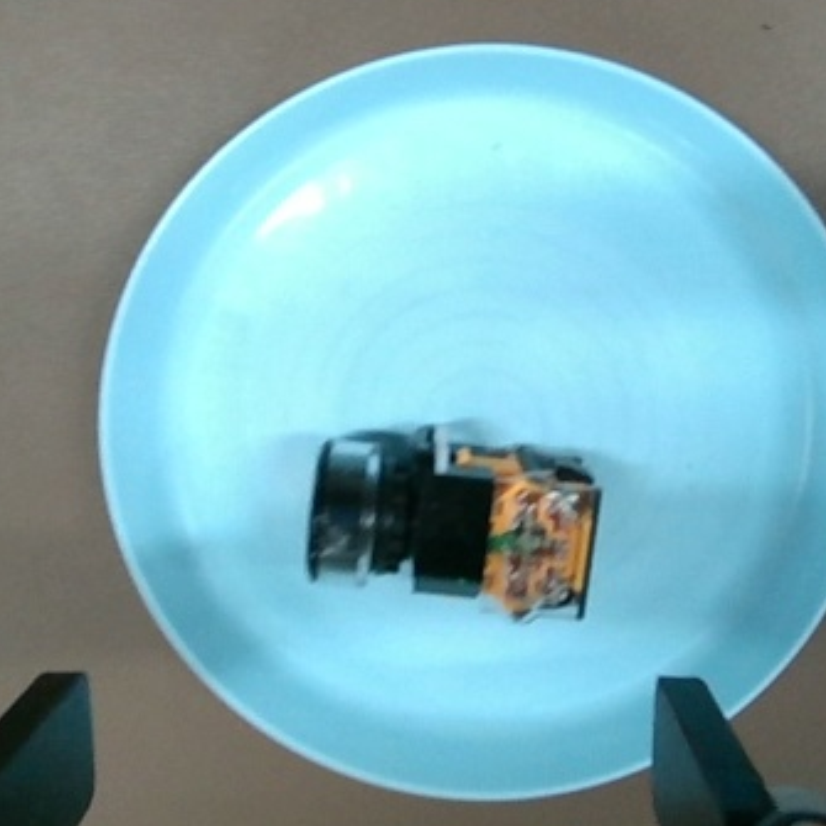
### Sharing only one half of the picture, right or left, which half would mostly leave out the blue plate seen at [723, 262]?
[A] right
[B] left
B

### If you ran np.fliplr on the photo, which side would the blue plate seen at [723, 262] appear on, right or left?
[A] left
[B] right
A

